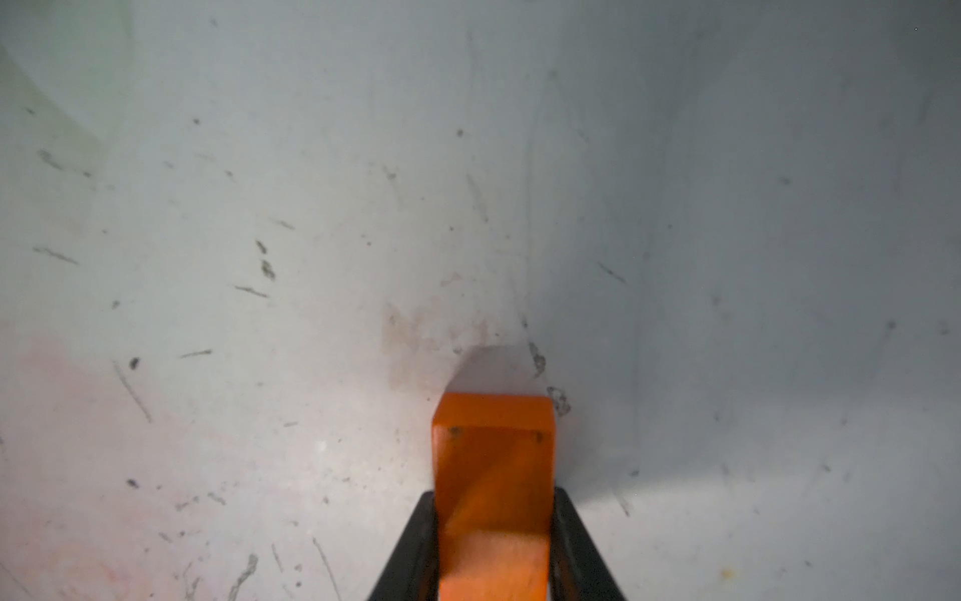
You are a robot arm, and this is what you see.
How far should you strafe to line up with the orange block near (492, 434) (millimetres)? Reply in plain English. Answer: The lateral move that lines the hand up with the orange block is 1 millimeter to the right.
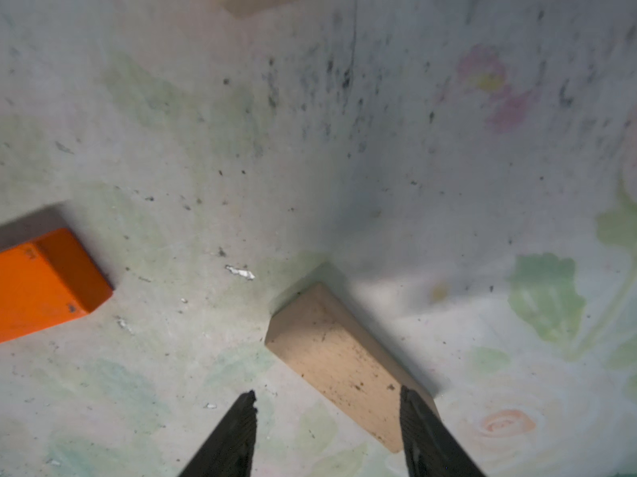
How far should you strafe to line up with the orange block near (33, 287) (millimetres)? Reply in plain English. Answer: The lateral move that lines the hand up with the orange block near (33, 287) is 102 millimeters to the left.
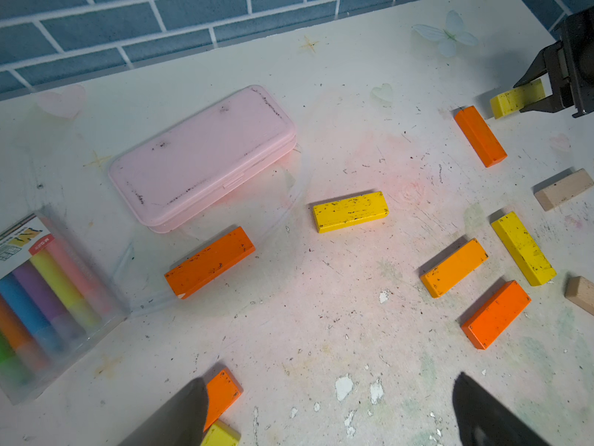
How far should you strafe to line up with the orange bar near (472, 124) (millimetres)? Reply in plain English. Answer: The lateral move that lines the hand up with the orange bar near (472, 124) is 205 millimeters to the right.
